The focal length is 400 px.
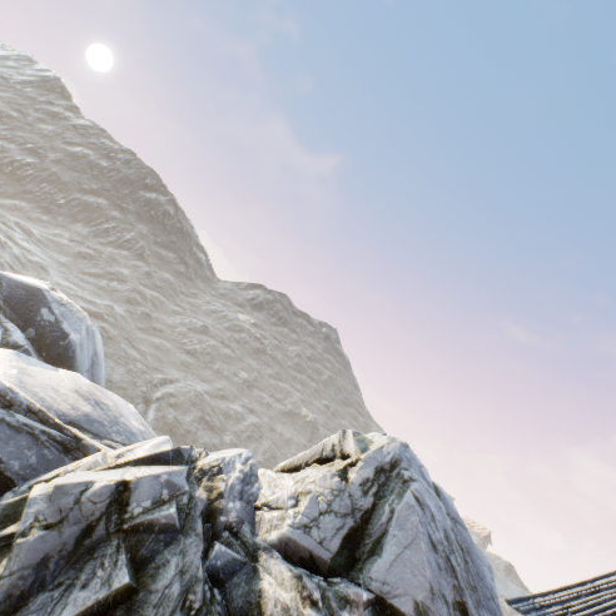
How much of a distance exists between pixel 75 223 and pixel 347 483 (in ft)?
262

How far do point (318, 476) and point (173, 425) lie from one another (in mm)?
30943

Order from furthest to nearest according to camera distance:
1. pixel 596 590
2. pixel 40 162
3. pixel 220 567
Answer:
pixel 40 162, pixel 596 590, pixel 220 567

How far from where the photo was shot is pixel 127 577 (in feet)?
21.5

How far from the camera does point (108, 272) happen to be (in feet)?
198

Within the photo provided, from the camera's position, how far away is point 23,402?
34.3 feet

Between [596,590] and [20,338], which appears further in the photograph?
[20,338]

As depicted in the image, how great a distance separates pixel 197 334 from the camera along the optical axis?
216 ft

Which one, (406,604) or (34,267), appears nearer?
(406,604)

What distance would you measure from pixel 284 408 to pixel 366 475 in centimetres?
5946

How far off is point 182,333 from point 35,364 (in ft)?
156

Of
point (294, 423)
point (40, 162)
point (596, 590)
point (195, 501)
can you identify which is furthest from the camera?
point (40, 162)

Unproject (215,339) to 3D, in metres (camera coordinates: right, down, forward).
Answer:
(-16.45, 5.59, 70.02)

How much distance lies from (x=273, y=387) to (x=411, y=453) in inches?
2474

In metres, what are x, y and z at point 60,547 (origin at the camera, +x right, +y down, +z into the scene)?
(-4.39, 4.24, 6.96)

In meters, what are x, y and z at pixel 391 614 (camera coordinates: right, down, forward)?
(1.33, 5.01, 6.96)

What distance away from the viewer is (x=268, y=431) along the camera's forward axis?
52.8 metres

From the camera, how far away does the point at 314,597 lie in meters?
6.84

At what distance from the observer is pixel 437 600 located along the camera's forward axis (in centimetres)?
712

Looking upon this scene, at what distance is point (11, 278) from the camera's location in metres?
19.0

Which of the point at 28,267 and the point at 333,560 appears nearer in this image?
the point at 333,560

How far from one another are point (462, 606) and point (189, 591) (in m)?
4.88

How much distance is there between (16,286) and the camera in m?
19.0
